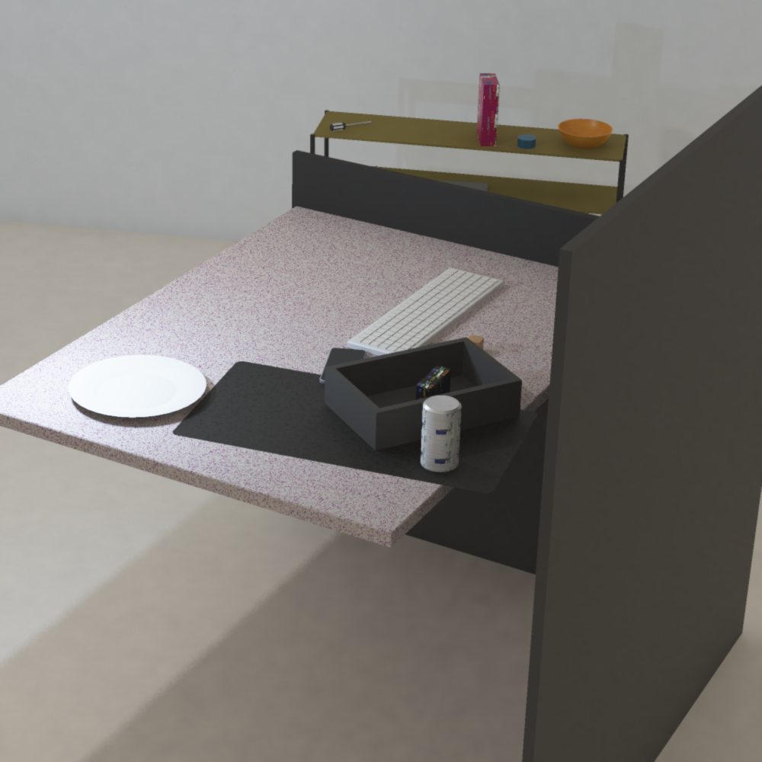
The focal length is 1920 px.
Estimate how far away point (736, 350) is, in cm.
369.2
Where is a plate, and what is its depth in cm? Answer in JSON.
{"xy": [137, 385], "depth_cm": 359.0}
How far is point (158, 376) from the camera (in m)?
3.63
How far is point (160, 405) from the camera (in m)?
3.52
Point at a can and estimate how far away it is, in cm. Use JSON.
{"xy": [440, 433], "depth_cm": 329.3}
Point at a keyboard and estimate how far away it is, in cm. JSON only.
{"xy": [427, 312], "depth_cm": 388.6}
